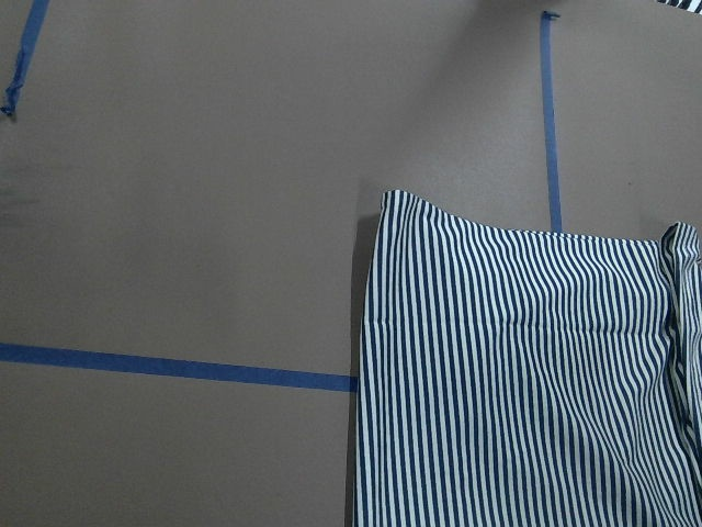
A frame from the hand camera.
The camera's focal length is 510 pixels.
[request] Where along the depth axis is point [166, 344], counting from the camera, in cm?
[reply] roughly 31.2 centimetres
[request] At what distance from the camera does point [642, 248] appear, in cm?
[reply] roughly 40.8 centimetres
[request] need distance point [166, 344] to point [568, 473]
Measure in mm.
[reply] roughly 278 millimetres
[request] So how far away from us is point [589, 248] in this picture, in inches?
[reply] roughly 15.9 inches
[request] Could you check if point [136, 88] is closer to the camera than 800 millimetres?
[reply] yes
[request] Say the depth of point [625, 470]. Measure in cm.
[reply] roughly 34.4 centimetres
